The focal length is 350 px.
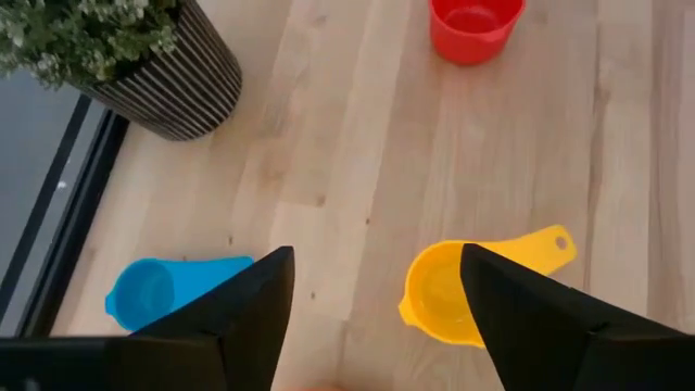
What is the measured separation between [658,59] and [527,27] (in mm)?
120

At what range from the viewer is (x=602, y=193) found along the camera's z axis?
302 millimetres

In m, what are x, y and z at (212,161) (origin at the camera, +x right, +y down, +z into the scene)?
(-0.148, -0.040, 0.376)

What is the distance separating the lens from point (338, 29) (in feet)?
1.29

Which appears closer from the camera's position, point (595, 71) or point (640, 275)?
point (640, 275)

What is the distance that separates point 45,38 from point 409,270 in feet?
0.94

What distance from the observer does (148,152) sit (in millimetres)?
393

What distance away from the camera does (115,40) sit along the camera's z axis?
0.23 metres

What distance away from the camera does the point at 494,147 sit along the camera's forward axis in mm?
329

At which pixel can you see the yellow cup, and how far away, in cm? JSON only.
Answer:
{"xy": [445, 293], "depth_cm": 27.7}

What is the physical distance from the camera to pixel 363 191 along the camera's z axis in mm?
339

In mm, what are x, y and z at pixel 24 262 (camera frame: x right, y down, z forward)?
(-347, 68, 370)

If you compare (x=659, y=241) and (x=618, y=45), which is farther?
(x=618, y=45)

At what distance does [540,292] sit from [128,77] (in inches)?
12.54

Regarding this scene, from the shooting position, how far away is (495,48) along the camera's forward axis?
325 mm

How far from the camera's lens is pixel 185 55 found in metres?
0.30

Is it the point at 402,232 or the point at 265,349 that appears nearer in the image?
the point at 265,349

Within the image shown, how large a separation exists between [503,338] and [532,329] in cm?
1.3
